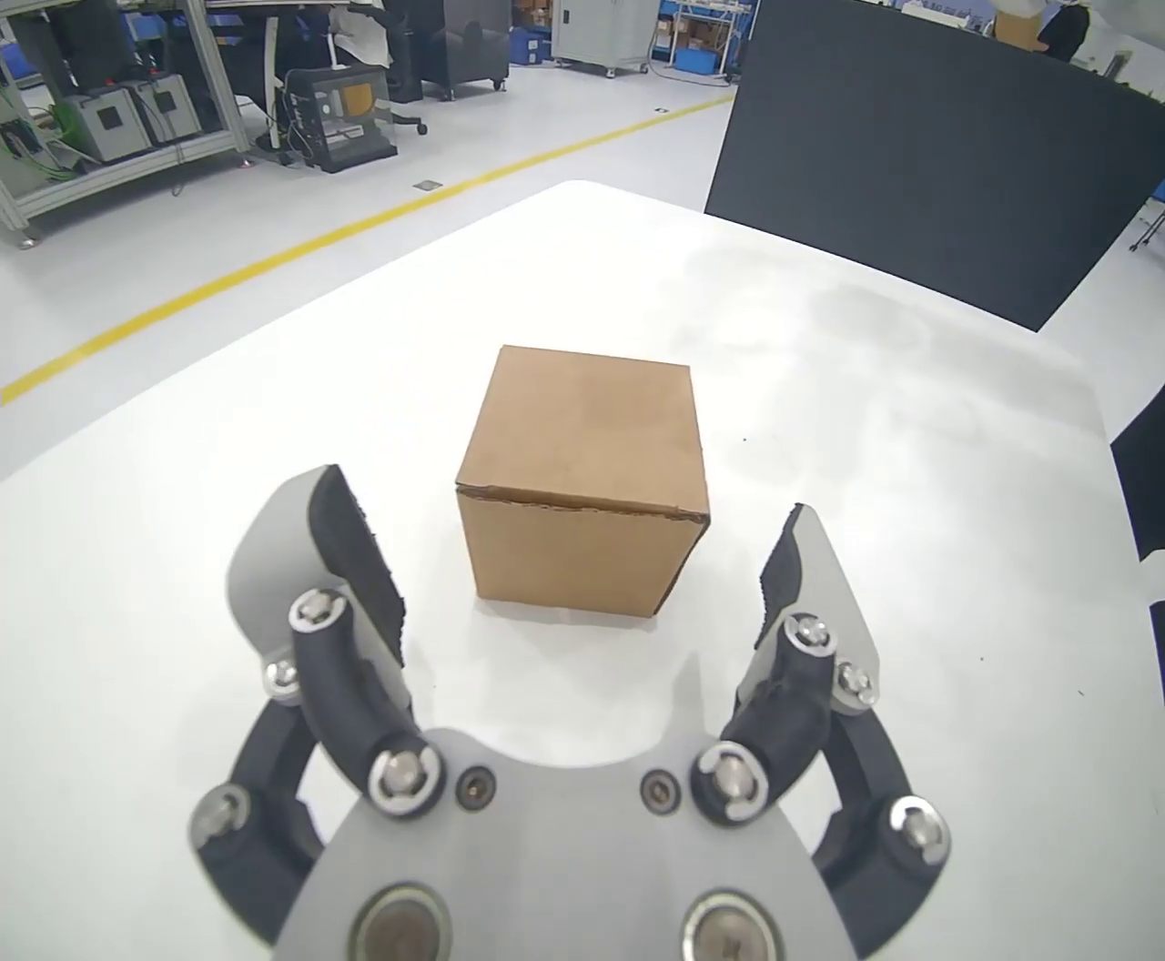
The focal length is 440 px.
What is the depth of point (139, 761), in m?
0.151
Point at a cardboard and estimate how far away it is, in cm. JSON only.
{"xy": [580, 479], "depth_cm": 14.4}
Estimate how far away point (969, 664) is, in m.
0.195
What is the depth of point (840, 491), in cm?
25.8
